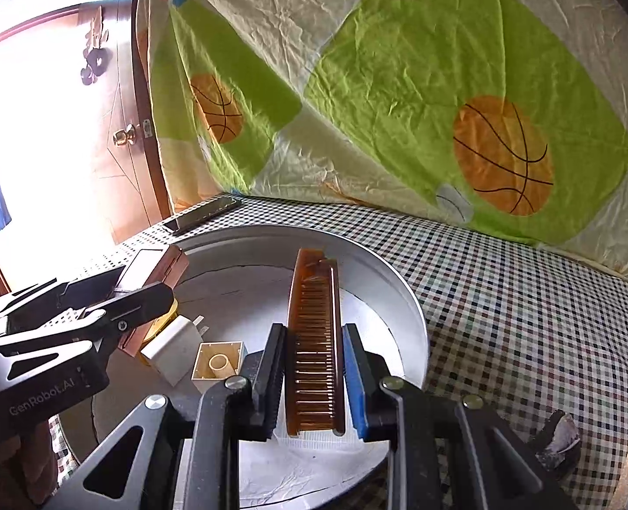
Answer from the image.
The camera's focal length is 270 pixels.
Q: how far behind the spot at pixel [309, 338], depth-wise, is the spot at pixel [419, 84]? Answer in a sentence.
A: That's about 0.164 m.
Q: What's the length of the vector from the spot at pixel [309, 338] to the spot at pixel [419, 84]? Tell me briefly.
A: Just about 0.337 m.
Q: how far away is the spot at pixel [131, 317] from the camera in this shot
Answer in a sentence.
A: It's roughly 0.103 m from the lens.
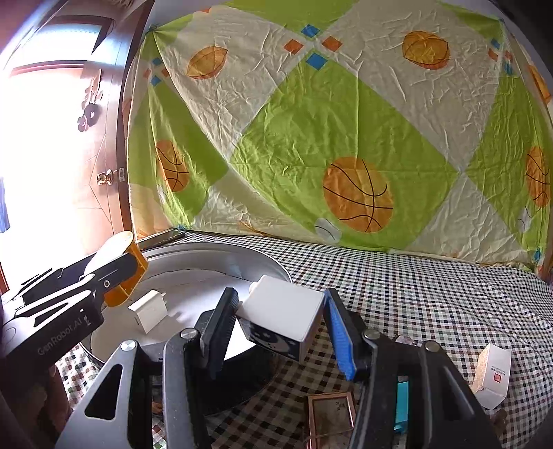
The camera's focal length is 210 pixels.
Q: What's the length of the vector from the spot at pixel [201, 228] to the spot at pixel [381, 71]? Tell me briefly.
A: Just about 0.601 m.
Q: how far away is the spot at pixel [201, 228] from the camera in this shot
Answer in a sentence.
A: It's roughly 0.570 m from the lens.
